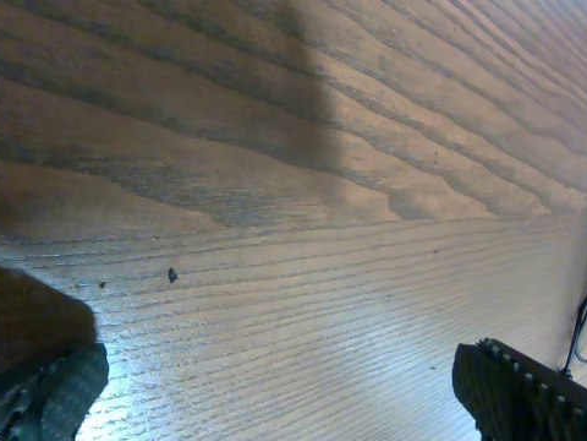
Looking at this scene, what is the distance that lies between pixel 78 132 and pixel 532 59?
0.776 feet

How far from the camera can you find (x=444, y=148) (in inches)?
7.20

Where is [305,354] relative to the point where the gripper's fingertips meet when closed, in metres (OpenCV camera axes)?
(0.008, 0.018, 0.058)

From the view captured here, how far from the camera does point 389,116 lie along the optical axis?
15.2cm

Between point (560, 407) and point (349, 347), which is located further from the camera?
point (349, 347)

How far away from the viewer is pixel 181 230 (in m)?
0.11

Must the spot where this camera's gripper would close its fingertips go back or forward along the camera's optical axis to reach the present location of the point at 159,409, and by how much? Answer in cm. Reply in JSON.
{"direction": "forward", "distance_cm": 1.9}

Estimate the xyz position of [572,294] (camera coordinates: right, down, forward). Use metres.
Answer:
(0.291, 0.077, 0.419)

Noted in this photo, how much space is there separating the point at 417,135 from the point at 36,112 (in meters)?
0.14

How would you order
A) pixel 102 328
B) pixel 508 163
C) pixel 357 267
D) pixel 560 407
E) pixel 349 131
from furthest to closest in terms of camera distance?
pixel 508 163
pixel 357 267
pixel 349 131
pixel 102 328
pixel 560 407

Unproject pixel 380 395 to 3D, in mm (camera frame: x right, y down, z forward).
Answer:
(44, 88, 200)

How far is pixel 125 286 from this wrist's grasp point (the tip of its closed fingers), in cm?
4.2

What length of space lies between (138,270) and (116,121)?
0.121 ft

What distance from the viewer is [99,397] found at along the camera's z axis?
101mm

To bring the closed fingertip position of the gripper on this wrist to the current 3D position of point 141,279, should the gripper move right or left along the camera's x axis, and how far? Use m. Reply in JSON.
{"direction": "left", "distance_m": 0.035}

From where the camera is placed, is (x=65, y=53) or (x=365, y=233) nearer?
(x=65, y=53)

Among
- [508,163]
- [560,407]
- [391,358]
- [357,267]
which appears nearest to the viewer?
[560,407]

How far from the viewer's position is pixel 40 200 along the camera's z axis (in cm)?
8.2

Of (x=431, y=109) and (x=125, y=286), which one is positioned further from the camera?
(x=431, y=109)

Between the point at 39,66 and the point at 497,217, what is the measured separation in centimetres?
23.9

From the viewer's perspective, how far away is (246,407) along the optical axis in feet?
0.45

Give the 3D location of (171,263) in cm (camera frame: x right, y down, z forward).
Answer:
(-3.3, 1.2, 10.6)

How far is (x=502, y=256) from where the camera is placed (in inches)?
10.29

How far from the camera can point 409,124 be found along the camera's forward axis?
0.16 m

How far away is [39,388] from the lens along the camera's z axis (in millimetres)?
72

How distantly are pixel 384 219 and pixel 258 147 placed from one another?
0.237 feet

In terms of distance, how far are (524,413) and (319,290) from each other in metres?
0.08
